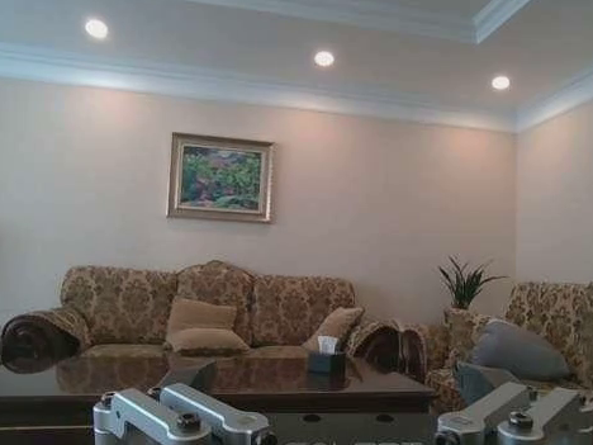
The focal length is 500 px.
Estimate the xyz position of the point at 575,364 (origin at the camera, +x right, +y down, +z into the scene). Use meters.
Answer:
(1.394, 0.707, 2.373)

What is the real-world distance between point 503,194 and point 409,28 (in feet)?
6.240

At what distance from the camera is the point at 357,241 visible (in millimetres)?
4102

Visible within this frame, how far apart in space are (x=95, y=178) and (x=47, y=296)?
93.3 cm

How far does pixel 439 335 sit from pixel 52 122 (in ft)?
10.274

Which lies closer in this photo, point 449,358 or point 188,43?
point 449,358

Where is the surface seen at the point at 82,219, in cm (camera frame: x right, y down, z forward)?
(-158.2, -1.5, 372.7)

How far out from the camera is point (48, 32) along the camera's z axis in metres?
3.535

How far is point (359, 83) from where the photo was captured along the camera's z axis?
412.4cm

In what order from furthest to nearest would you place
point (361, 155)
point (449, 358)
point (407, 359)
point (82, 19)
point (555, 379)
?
1. point (361, 155)
2. point (82, 19)
3. point (407, 359)
4. point (449, 358)
5. point (555, 379)

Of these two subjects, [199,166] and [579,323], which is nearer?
[579,323]

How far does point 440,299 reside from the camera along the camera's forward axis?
4164 mm

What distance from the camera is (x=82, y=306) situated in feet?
10.956

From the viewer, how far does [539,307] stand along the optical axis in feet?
9.071

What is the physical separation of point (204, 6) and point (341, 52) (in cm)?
101.4

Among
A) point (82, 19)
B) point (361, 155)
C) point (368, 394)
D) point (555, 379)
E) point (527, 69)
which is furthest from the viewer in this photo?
point (361, 155)

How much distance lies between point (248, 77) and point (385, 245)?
1.757 m

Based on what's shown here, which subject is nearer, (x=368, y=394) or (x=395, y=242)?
(x=368, y=394)

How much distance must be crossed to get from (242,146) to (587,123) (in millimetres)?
2633

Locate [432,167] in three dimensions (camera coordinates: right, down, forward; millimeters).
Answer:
(1184, -470, 4316)

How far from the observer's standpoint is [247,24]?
328.9cm

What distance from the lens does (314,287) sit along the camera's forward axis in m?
3.673

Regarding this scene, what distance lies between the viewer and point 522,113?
445.4 cm
